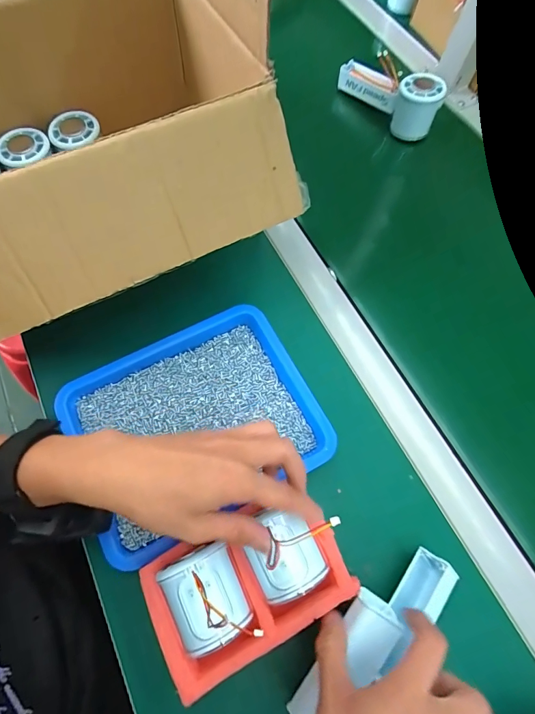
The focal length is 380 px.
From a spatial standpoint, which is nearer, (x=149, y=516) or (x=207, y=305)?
(x=149, y=516)

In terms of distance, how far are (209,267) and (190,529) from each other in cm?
26.4

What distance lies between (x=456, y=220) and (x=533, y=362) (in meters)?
0.356

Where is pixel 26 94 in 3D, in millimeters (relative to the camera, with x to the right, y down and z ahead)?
(-297, -322, 445)

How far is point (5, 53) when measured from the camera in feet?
1.244

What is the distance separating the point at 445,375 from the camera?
965mm

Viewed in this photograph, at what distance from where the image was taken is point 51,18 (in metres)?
0.362

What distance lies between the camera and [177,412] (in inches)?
14.30

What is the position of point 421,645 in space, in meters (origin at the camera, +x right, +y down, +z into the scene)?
(0.097, 0.183, 0.253)

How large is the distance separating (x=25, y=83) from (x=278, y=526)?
1.819 feet

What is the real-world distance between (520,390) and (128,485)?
0.933 meters

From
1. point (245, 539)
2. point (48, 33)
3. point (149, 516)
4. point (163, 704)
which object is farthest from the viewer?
point (48, 33)

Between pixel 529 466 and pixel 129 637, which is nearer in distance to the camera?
pixel 129 637

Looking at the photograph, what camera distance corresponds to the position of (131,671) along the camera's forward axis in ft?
0.992

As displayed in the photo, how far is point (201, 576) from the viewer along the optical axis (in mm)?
265

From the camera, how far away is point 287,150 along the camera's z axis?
1.081 feet

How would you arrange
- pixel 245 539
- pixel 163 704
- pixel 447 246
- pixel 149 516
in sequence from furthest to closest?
pixel 447 246, pixel 163 704, pixel 245 539, pixel 149 516

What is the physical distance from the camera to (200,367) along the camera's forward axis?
1.261ft

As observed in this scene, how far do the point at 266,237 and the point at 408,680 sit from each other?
0.362 metres

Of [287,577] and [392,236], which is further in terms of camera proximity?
[392,236]

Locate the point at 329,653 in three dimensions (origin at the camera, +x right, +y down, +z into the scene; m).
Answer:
(0.040, 0.196, 0.260)

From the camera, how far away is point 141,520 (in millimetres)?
229

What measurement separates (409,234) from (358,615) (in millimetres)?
771
